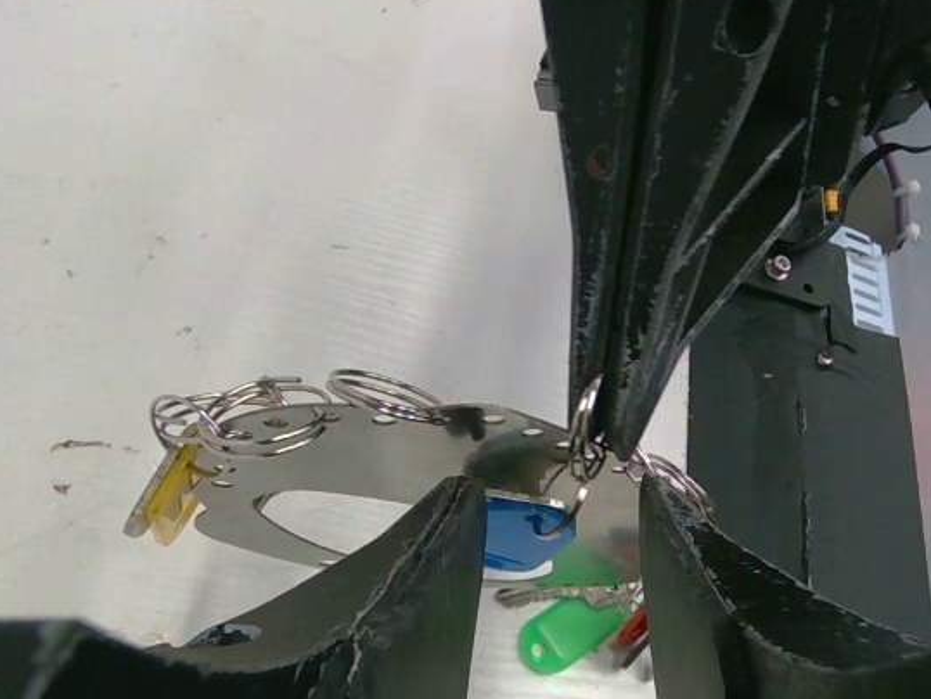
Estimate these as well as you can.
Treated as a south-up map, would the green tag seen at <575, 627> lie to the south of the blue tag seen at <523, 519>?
No.
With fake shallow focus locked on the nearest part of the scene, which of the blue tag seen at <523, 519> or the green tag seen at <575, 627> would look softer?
The green tag.
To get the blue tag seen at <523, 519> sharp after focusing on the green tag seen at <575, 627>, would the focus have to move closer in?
Yes.
